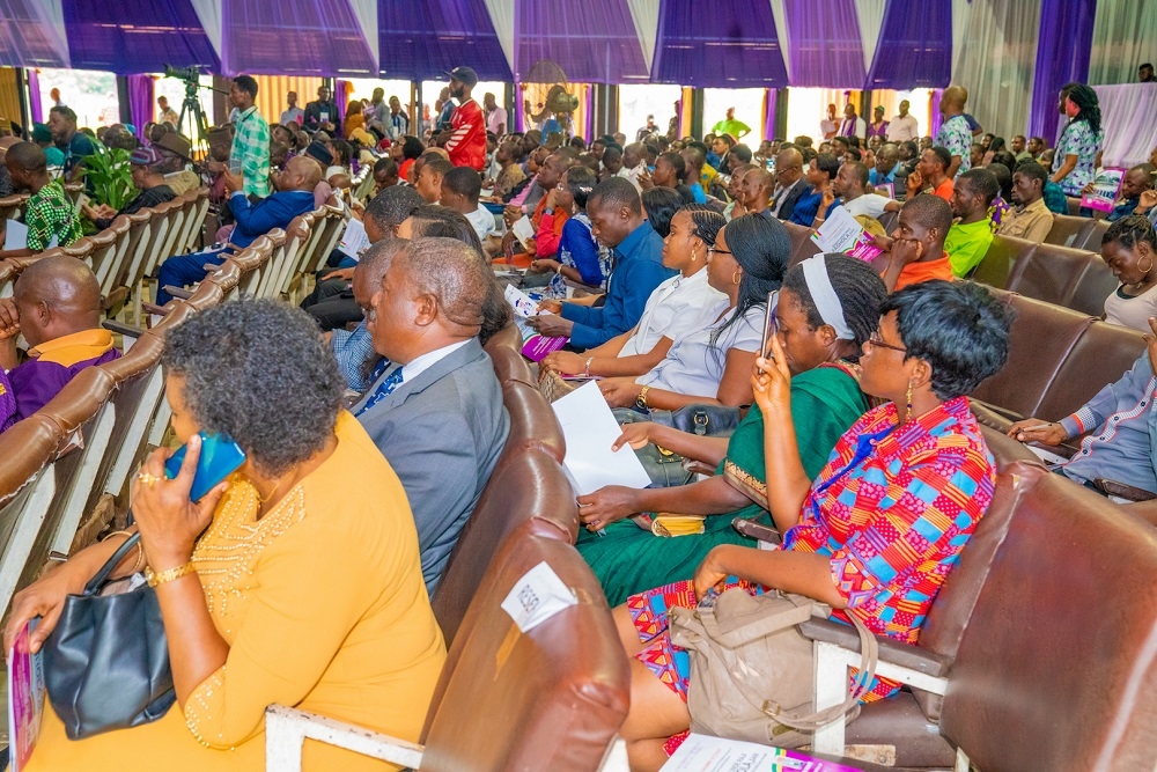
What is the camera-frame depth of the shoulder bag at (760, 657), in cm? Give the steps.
Opposite edges: (671, 643), (877, 644)
Real size across the line of sight: about 34.8 cm
Size in pixels = sqrt((877 - 671)^2 + (644 - 643)^2) = 206 px
Focal length: about 1040 px
Distance from the camera = focal length * real size / size in pixels = 1040 * 34.8 / 206 = 175.7 cm
